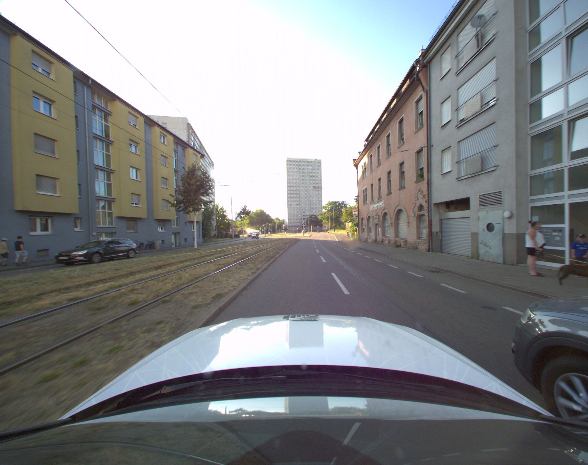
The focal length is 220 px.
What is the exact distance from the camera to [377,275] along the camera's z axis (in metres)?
7.84

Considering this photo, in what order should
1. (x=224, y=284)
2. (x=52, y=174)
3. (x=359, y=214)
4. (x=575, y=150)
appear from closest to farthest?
(x=224, y=284)
(x=575, y=150)
(x=52, y=174)
(x=359, y=214)

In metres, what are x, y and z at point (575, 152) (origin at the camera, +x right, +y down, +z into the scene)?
(10.83, -3.02, 8.59)

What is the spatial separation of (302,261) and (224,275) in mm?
5318

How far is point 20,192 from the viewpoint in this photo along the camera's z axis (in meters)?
14.3

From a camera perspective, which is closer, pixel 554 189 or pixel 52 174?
pixel 554 189

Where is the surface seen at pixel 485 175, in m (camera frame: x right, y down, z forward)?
(8.43, -2.47, 9.88)

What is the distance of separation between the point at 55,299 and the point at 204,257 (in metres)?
8.30

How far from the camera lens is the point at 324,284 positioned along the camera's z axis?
6609 mm

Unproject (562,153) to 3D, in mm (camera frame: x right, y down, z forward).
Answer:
(10317, -2987, 8581)

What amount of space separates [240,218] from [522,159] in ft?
105

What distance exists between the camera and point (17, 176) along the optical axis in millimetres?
14291

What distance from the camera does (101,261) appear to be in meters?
14.1

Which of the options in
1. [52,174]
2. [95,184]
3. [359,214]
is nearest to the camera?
[52,174]

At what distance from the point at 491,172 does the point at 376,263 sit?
625 centimetres

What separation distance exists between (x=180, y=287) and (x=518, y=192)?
40.5 ft

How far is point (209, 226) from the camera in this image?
145 ft

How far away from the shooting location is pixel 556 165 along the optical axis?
25.0 ft

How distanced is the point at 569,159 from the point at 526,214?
8.96 ft

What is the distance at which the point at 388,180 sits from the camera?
21686mm

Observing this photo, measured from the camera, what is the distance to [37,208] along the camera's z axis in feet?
49.2

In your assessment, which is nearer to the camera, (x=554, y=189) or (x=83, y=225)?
(x=554, y=189)

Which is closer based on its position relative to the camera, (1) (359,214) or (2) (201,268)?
(2) (201,268)
